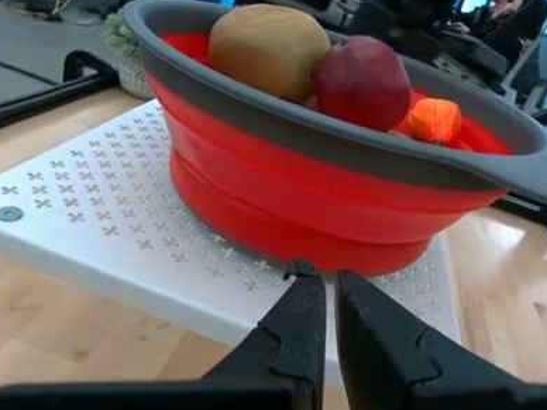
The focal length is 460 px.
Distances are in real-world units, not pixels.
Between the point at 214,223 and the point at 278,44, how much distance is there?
9.5 cm

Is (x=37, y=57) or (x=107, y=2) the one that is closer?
(x=37, y=57)

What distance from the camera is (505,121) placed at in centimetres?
23.9

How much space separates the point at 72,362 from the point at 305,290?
0.260 m

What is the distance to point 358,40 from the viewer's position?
219mm

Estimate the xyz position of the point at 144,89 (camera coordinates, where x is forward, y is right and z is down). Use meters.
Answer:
(0.685, -0.192, -0.172)

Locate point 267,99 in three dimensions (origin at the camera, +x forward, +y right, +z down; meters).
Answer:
(0.142, -0.002, -0.033)

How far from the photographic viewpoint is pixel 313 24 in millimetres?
238

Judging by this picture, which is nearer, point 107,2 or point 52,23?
point 52,23

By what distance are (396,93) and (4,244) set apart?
0.185 m

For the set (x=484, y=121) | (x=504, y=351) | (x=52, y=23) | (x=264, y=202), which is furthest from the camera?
(x=52, y=23)

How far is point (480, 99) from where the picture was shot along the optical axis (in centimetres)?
26.2

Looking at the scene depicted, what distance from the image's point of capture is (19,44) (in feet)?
11.381

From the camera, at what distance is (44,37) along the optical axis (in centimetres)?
377.5

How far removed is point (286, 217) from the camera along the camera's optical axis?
0.594 feet

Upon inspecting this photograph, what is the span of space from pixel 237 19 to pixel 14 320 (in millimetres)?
245

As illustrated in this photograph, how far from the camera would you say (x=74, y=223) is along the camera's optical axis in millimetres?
199

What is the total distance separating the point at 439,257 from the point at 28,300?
280 millimetres

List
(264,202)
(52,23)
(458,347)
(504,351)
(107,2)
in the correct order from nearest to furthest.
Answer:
(458,347) < (264,202) < (504,351) < (52,23) < (107,2)

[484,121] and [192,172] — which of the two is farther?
[484,121]

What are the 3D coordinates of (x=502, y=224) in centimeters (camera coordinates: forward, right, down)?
(68.8, 35.1, 3.0)

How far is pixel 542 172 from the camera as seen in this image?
152mm

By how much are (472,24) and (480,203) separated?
10.32 inches
